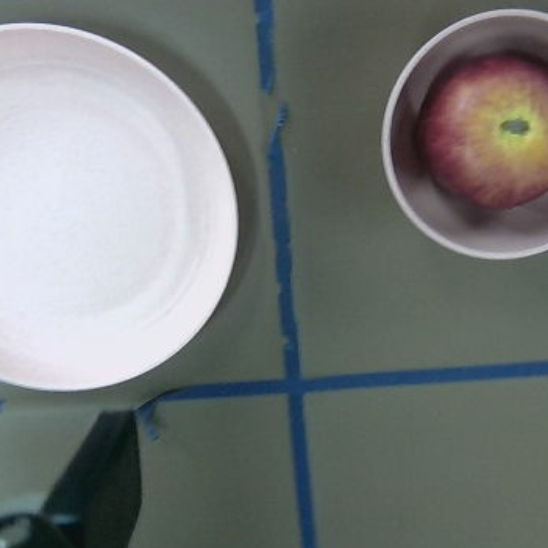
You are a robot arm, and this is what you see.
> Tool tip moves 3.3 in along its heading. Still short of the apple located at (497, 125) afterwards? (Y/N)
Y.
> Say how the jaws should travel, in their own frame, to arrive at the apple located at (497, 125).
Right 2.9 in; up 2.4 in; forward 7.8 in.
